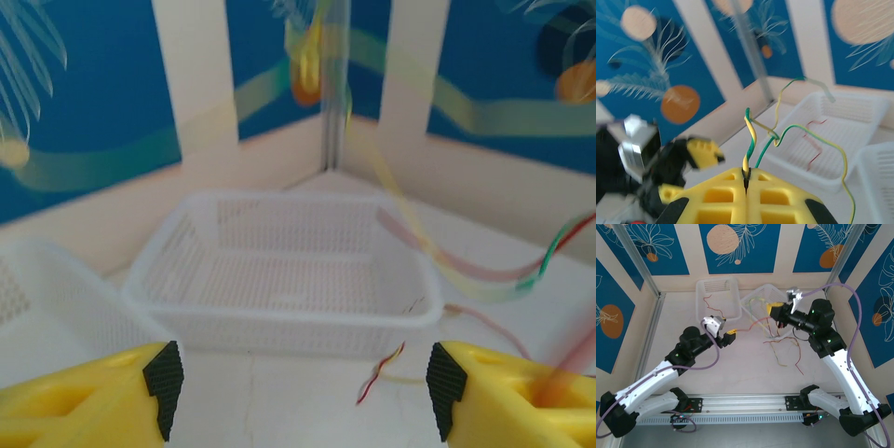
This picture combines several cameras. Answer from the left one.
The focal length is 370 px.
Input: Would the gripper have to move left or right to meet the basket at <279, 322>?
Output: Left.
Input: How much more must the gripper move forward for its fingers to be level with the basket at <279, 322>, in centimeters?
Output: About 21.8 cm.
